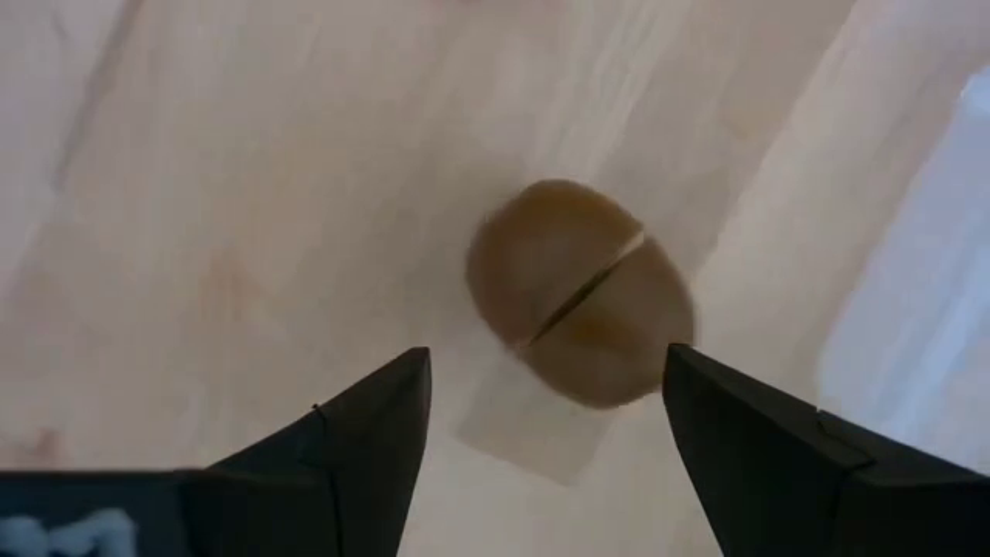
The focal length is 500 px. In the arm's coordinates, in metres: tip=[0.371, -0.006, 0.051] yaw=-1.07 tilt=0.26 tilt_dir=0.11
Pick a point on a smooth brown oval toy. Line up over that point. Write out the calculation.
Smooth brown oval toy: at (579, 291)
Where the gripper would land: (526, 342)
Gap right in the image ≈ 0.014 m
Gap up in the image ≈ 0.013 m
Image right, in the arm's axes = (cos(yaw), sin(yaw)) = (cos(-1.07), sin(-1.07)) = (0.480, -0.877)
Image up, in the arm's axes = (-sin(yaw), cos(yaw)) = (0.877, 0.480)
Move = gap right * image right + gap up * image up = 0.014 * (0.480, -0.877) + 0.013 * (0.877, 0.480) = (0.018, -0.006) m
New position = tip + move = (0.371, -0.006) + (0.018, -0.006) = (0.389, -0.012) m
Length of the move = sqrt(0.018^2 + (-0.006)^2) = 0.019 m
Lined up before moving (within 0.02 m)? 0.019 < 0.02, so yes
